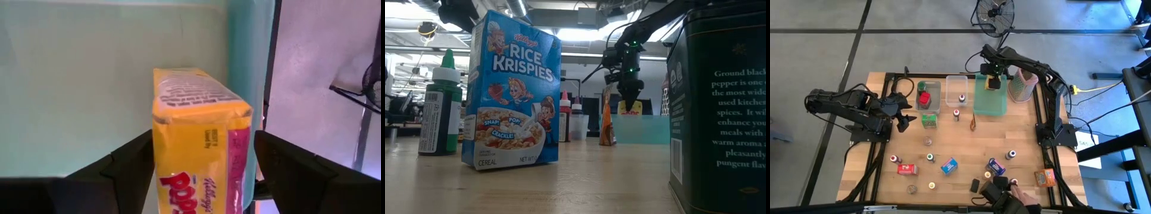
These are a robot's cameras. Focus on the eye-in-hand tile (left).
- sideways move to the yellow box at (199, 139): 0.7 cm to the left
- depth of the yellow box at (199, 139): 7.3 cm
